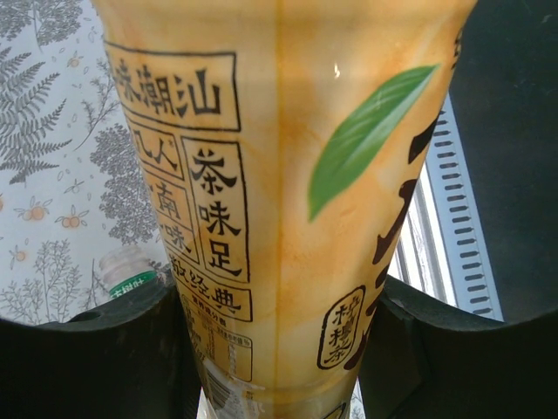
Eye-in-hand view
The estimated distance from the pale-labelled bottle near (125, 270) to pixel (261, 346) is 23.9cm.
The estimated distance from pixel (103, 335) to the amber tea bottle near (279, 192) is 3.8cm.
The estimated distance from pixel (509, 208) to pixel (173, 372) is 36.0cm.
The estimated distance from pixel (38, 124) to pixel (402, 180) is 38.7cm.
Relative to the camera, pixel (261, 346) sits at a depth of 7.4cm.
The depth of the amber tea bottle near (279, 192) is 5.7cm.
